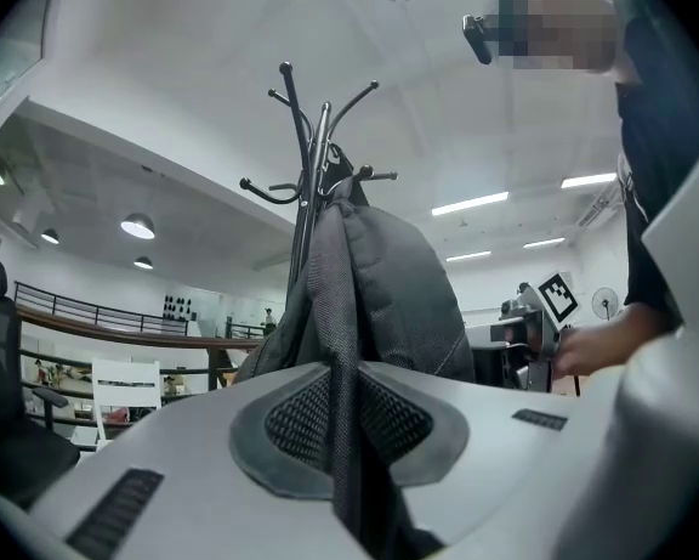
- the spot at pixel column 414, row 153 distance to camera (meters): 2.53
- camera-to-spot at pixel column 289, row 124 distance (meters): 1.86
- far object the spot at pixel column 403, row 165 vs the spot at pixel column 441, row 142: spot at pixel column 403, row 165
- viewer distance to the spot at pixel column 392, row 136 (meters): 2.27
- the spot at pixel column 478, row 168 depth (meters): 2.59
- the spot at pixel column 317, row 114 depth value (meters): 1.90
